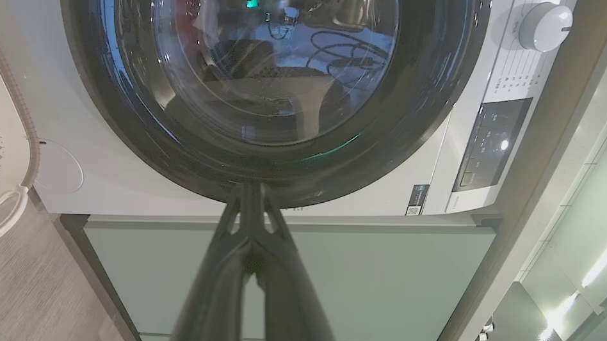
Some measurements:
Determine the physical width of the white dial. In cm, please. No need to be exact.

about 6 centimeters

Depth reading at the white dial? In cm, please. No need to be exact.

about 36 centimeters

